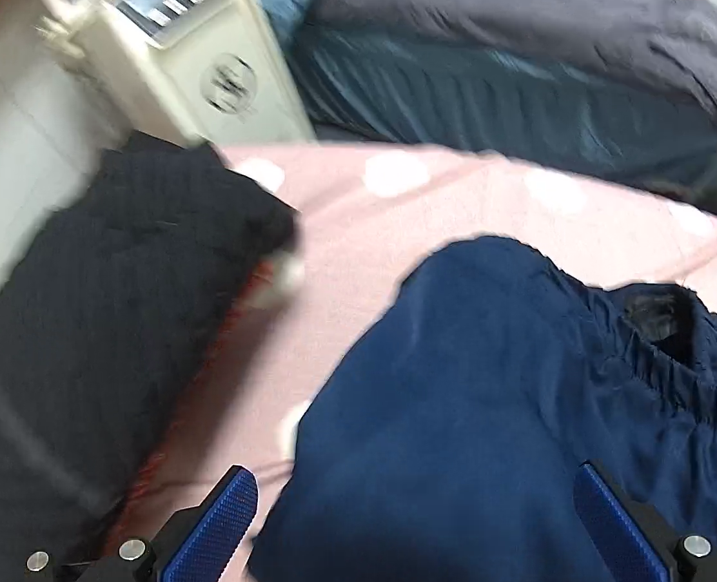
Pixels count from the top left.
<question>From the camera, how far is the pink polka-dot sheet near (418, 207)?</question>
<answer>45 centimeters</answer>
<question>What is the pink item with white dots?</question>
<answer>A polka-dot sheet</answer>
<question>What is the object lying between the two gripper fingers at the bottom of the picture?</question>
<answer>A piece of clothing</answer>
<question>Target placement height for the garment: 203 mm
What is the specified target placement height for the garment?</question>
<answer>203 mm</answer>
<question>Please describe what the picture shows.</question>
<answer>A gripper is positioned above a dark blue garment with a gathered edge, which lies on a pink cloth with white spots beside a black fabric item.</answer>
<question>What's the distance between the point near (667, 379) and the point near (115, 336)?</question>
<answer>39 centimeters</answer>
